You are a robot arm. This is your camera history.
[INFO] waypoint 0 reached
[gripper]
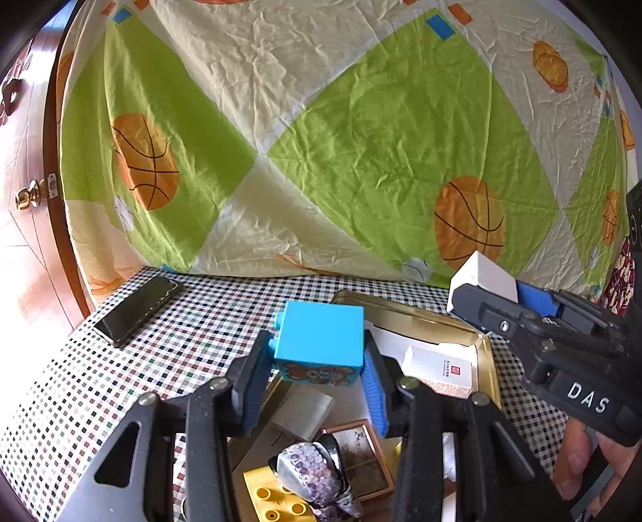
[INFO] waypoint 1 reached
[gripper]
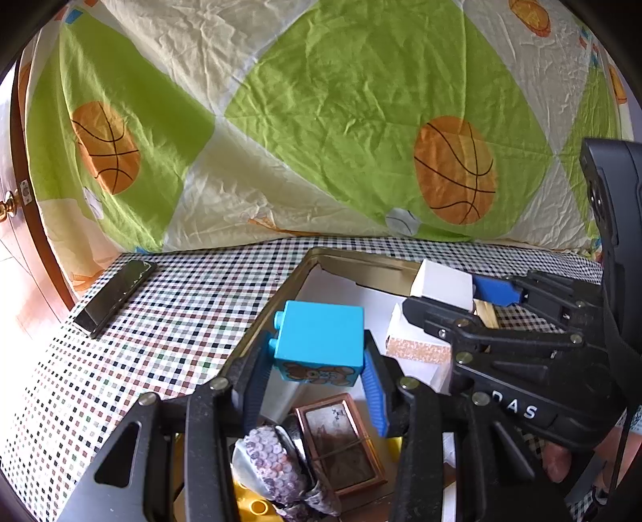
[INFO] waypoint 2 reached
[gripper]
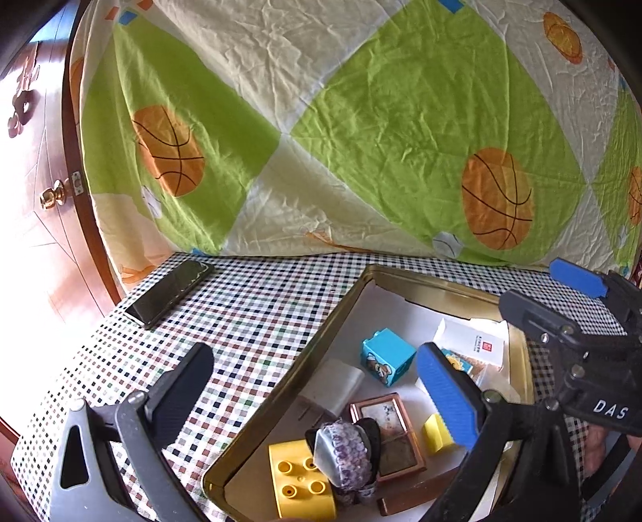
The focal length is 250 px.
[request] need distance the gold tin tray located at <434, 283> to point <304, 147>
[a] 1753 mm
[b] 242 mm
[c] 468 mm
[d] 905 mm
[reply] b
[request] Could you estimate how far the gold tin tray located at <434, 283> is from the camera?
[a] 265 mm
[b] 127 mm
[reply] a
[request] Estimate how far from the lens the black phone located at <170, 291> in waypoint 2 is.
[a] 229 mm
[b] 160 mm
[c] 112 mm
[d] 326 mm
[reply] d
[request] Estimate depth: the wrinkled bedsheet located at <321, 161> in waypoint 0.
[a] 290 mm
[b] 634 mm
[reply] a
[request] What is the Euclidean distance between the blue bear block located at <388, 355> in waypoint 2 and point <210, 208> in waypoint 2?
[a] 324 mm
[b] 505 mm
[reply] a
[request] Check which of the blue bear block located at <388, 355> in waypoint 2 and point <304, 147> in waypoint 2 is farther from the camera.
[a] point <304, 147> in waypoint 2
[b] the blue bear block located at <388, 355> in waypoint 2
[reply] a
